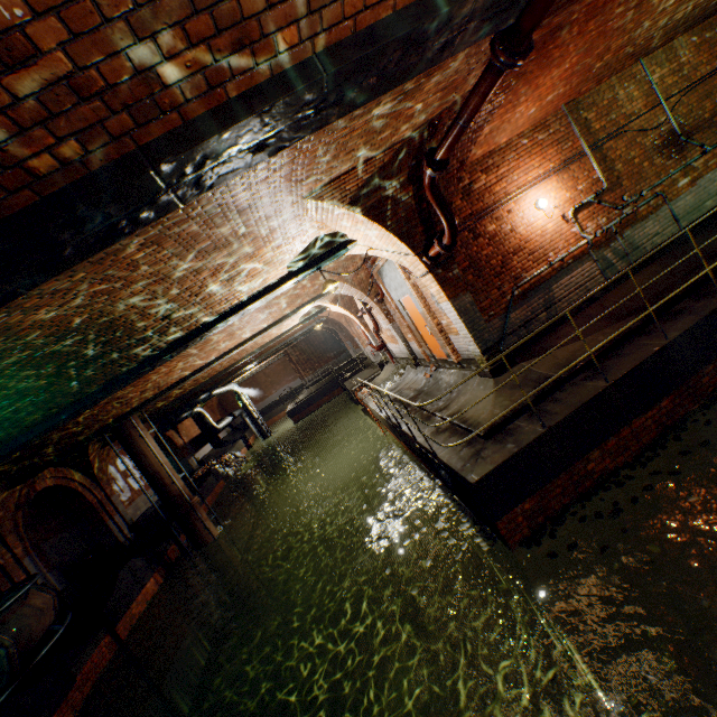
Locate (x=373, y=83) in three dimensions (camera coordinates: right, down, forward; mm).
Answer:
(114, -2071, 2699)

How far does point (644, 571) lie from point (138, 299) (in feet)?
28.6

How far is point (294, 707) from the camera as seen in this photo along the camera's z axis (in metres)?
10.1

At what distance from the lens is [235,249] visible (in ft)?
17.6

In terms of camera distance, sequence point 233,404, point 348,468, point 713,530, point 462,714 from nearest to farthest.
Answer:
1. point 713,530
2. point 462,714
3. point 348,468
4. point 233,404

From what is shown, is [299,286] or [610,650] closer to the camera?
[610,650]

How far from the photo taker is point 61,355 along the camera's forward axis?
5195 mm

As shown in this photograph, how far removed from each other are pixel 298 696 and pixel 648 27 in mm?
18165

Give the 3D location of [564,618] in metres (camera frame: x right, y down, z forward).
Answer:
(3.15, 3.99, 5.50)

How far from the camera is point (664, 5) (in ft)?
21.5

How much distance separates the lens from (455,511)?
29.5 feet

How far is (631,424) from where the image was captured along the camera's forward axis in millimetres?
5633

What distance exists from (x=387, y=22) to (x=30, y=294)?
3539 mm

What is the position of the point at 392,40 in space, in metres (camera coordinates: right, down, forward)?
(0.23, -2.12, 2.39)

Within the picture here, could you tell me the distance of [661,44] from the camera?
316 inches

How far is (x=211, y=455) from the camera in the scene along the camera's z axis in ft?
92.9

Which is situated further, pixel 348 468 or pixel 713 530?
pixel 348 468

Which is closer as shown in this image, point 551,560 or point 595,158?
point 551,560

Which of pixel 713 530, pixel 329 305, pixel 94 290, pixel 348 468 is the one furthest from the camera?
pixel 348 468

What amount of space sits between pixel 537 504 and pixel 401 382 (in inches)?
319

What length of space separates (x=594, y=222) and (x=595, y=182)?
90 centimetres

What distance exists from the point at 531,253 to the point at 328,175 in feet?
16.7

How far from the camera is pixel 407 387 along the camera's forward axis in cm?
1227
